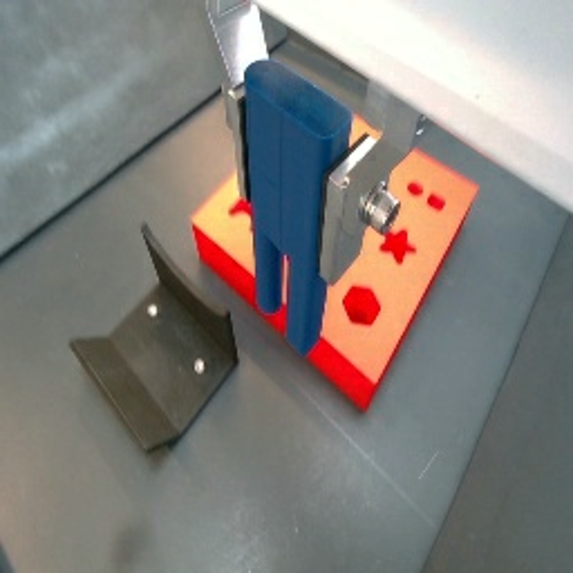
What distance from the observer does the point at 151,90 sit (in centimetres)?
51.0

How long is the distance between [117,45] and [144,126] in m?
0.089

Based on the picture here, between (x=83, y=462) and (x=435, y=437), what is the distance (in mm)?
322

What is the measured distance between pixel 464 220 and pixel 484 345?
0.109 meters

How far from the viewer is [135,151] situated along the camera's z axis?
0.497 metres

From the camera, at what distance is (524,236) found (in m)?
0.423

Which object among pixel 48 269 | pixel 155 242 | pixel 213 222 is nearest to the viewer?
pixel 155 242

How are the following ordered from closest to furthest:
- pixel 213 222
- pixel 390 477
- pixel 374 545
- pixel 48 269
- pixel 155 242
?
pixel 374 545, pixel 390 477, pixel 155 242, pixel 213 222, pixel 48 269

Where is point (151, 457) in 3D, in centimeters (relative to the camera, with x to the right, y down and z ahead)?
(-11.7, 11.7, 31.6)

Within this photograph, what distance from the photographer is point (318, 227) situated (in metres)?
0.124

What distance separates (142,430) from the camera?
29.4 cm

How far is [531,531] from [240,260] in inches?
11.07

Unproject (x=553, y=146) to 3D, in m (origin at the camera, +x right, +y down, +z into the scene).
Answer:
(0.046, -0.018, 0.058)

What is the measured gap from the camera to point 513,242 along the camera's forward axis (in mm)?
419

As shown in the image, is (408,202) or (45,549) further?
(408,202)

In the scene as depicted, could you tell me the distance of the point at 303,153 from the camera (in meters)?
0.111

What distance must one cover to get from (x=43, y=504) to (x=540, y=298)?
507 millimetres

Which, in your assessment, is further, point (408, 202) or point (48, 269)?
point (48, 269)

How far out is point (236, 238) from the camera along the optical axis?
1.193ft

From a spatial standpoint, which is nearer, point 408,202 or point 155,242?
point 155,242

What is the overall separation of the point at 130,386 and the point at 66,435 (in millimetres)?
70

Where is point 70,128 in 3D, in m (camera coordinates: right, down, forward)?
(-0.276, -0.156, 0.456)

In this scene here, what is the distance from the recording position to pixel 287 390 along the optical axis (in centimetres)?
34.2
